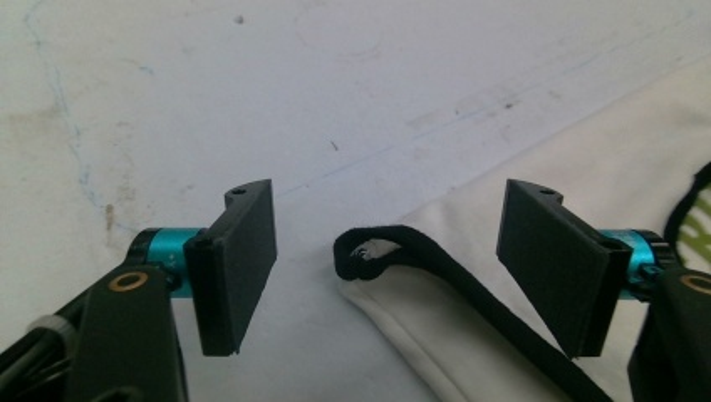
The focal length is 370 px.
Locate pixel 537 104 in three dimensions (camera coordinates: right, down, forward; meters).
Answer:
(0.095, -0.051, 0.190)

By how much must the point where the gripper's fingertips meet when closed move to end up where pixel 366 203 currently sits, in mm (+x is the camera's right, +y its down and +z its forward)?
(-6, -1, 32)

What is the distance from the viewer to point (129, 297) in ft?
0.20

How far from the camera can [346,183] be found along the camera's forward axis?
0.15 metres

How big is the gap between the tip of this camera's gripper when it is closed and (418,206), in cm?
3.7

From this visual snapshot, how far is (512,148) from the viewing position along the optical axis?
0.557 ft

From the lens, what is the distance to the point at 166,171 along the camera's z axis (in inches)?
5.51

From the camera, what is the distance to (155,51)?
0.580 ft

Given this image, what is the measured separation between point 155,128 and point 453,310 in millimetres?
138

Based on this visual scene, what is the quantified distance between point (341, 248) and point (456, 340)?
0.161 ft

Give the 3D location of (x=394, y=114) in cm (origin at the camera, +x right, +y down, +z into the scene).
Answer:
(1.9, -4.1, 17.2)

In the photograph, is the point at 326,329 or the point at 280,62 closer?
the point at 326,329

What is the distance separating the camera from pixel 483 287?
12.8cm

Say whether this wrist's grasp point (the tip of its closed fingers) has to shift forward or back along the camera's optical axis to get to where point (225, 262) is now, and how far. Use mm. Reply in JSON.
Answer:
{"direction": "back", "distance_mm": 43}

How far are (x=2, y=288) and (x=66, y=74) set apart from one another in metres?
0.10

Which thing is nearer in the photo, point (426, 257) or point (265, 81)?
point (426, 257)

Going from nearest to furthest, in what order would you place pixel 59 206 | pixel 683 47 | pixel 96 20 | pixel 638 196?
pixel 59 206 < pixel 638 196 < pixel 96 20 < pixel 683 47

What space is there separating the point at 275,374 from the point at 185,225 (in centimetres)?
6.0

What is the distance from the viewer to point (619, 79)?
213mm

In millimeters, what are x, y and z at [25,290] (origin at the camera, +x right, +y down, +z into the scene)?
(-101, 27, 111)

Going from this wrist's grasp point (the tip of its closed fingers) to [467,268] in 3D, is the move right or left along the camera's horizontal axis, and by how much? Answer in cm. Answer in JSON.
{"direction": "right", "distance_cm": 3.1}

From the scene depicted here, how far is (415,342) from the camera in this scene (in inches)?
4.59

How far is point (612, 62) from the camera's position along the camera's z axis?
0.728 feet

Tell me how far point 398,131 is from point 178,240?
0.375ft

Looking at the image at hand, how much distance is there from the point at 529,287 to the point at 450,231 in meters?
0.05

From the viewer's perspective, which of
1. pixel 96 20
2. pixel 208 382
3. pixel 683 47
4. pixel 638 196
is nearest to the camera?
pixel 208 382

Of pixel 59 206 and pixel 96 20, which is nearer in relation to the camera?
pixel 59 206
